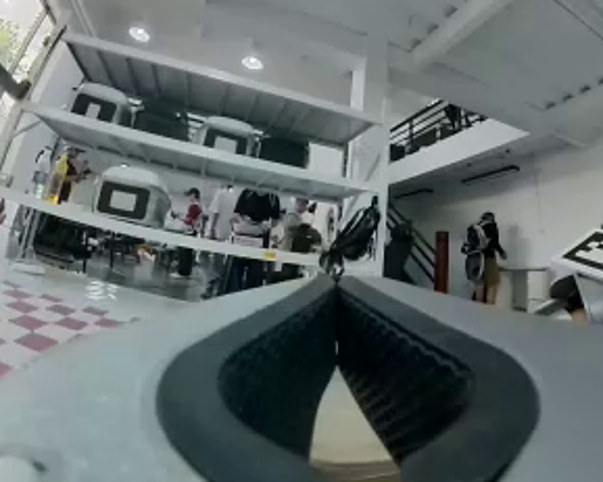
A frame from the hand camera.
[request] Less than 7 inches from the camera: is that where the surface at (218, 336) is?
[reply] Yes
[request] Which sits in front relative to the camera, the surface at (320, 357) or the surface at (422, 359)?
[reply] surface at (422, 359)
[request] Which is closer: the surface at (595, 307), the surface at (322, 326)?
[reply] surface at (322, 326)
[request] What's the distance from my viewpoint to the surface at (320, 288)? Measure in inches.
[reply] 4.3
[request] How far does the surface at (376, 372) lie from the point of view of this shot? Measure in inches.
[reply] 4.0
